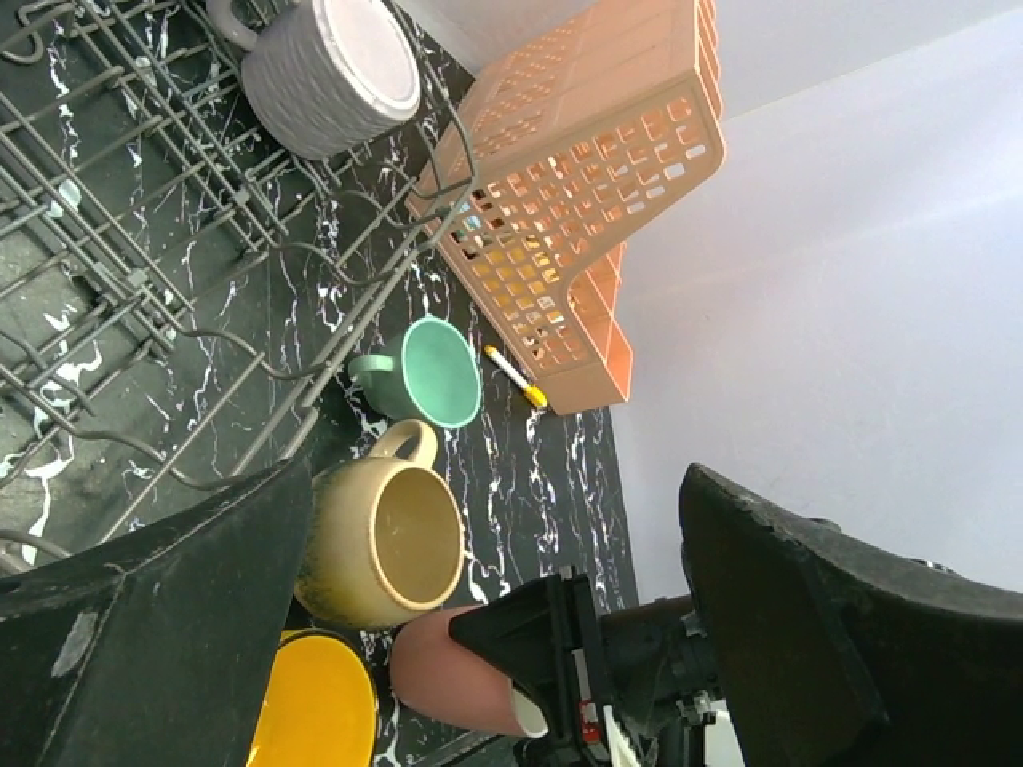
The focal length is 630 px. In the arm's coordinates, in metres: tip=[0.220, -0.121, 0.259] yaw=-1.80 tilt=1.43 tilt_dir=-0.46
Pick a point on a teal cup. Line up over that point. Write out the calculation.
Teal cup: at (424, 376)
Going straight down, the gripper lands at: (7, 553)
Error right in the picture: about 0.240 m
Error up in the picture: about 0.179 m
Picture right, in the arm's axes = (cos(yaw), sin(yaw)) = (cos(-1.80), sin(-1.80)) = (-0.227, -0.974)
Picture up, in the arm's axes = (-sin(yaw), cos(yaw)) = (0.974, -0.227)
Move = error right * picture right + error up * picture up = 0.240 * (-0.227, -0.974) + 0.179 * (0.974, -0.227) = (0.120, -0.274) m
Target = tip + move = (0.220, -0.121) + (0.120, -0.274) = (0.340, -0.395) m
Length of the move = sqrt(0.120^2 + (-0.274)^2) = 0.299 m
Lined up before moving (within 0.02 m)? 0.299 >= 0.02, so no
